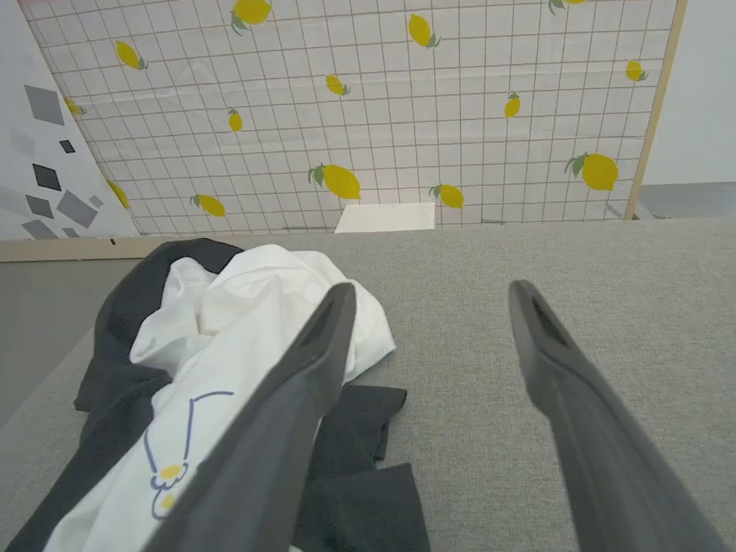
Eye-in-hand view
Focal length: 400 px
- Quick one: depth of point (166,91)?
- 882 mm
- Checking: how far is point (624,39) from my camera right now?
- 672 mm
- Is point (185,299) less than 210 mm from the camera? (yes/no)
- no
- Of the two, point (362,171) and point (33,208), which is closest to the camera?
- point (362,171)
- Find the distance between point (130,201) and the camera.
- 1086 mm
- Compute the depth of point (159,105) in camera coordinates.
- 905 mm
